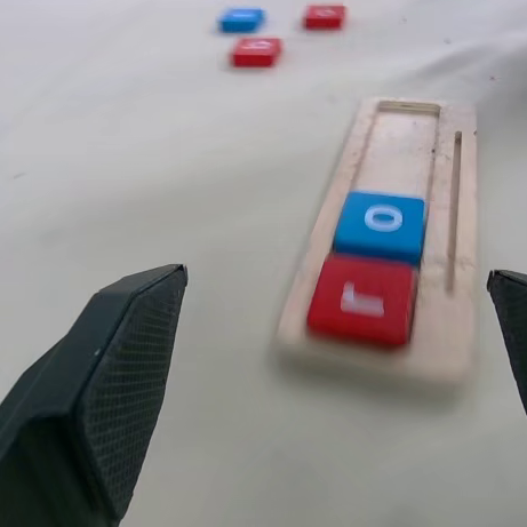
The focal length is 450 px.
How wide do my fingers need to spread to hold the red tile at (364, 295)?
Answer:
around 2.8 cm
